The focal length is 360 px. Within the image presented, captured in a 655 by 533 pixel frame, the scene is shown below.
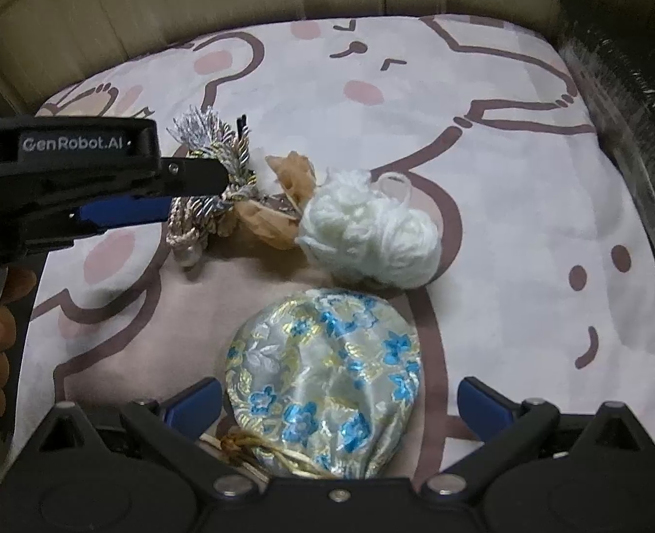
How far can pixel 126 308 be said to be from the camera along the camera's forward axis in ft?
0.690

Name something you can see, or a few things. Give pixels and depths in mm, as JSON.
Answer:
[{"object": "blue-flowered brocade pouch", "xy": [330, 372], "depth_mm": 147}, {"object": "white yarn ball", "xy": [374, 240], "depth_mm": 157}]

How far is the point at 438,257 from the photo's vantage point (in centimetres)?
16.7

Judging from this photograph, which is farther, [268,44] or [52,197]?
[268,44]

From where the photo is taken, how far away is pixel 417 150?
0.778ft

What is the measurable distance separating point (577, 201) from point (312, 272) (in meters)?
0.186

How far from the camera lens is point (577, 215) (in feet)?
0.661

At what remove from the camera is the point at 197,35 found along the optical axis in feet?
1.235

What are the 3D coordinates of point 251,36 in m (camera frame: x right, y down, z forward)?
(-0.085, -0.255, 0.340)

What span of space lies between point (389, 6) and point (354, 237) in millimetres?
341

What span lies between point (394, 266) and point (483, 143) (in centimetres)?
14.0

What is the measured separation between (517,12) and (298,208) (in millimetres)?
369

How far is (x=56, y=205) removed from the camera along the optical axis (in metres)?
0.100

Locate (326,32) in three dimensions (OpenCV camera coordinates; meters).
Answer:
(-0.004, -0.243, 0.324)

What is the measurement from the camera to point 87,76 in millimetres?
414

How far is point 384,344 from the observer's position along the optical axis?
0.498 feet

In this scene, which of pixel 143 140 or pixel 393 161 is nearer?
pixel 143 140

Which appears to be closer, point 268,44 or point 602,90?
point 602,90
